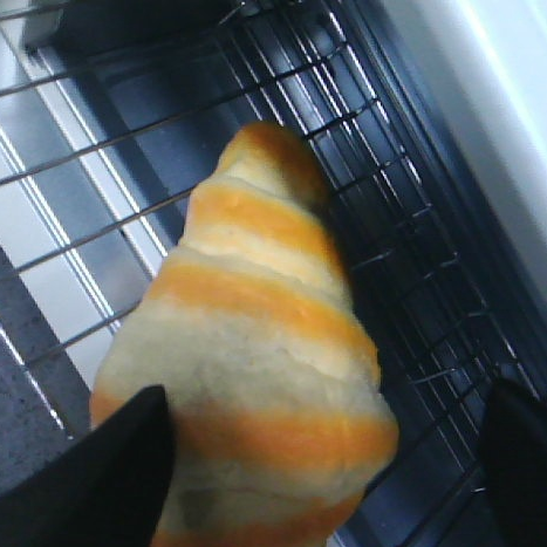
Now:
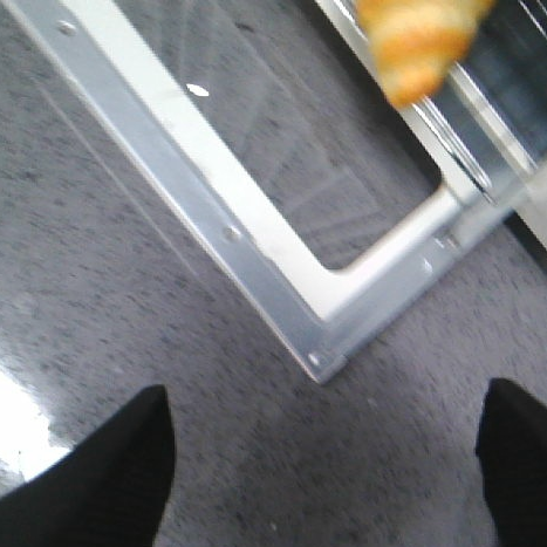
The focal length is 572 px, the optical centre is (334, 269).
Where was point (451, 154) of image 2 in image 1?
out of view
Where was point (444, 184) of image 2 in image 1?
out of view
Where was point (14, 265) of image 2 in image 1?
out of view
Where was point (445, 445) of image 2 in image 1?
out of view
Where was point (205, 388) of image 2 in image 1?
out of view
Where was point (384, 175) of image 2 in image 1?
out of view
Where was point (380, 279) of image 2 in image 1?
out of view
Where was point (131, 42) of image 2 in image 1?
out of view
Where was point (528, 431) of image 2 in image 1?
on the gripper
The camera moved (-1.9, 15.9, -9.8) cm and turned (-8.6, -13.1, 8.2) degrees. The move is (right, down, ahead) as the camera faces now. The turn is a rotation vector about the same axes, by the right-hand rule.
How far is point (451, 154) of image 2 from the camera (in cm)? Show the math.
Same point in image 1: out of view, so can't triangulate
Depth ≈ 30.7 cm
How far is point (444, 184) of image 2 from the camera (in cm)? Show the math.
Same point in image 1: out of view, so can't triangulate
Depth ≈ 31.9 cm
